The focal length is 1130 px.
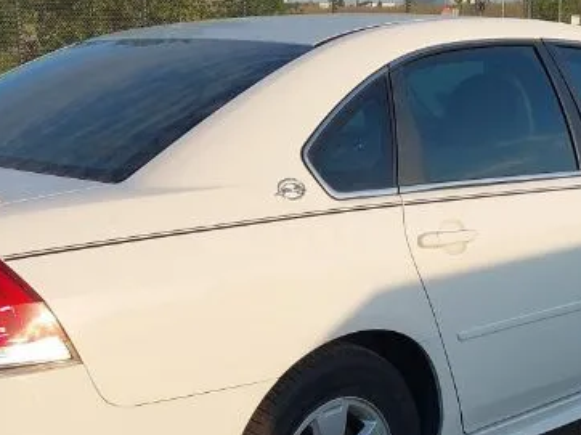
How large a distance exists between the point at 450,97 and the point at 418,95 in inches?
6.4

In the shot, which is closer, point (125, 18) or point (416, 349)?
point (416, 349)

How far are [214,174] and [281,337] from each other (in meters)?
0.44

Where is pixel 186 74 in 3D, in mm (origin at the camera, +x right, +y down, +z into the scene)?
(-306, -419, 3361)

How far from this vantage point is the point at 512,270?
3.39m

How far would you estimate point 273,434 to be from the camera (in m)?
2.78

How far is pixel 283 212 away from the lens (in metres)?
2.85

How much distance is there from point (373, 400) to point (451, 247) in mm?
504

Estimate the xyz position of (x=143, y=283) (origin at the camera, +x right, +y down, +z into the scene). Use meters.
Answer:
(-0.33, 0.15, 2.54)

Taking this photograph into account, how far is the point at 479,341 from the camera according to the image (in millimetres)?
3315

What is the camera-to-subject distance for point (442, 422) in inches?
129

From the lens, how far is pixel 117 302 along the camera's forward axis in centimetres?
249

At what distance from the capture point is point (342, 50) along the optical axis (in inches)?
130

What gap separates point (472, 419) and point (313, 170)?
3.17ft

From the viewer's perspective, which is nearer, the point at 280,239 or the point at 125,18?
the point at 280,239

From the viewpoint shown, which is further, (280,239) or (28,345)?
(280,239)

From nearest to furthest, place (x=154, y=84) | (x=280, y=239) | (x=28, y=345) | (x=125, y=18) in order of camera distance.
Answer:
(x=28, y=345)
(x=280, y=239)
(x=154, y=84)
(x=125, y=18)

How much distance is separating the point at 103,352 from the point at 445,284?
112cm

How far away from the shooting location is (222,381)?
2.65 m

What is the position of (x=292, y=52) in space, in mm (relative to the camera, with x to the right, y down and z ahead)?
(6, -480, 3338)

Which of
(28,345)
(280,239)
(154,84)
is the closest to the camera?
(28,345)

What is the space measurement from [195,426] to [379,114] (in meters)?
1.12

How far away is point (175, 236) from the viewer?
264 cm
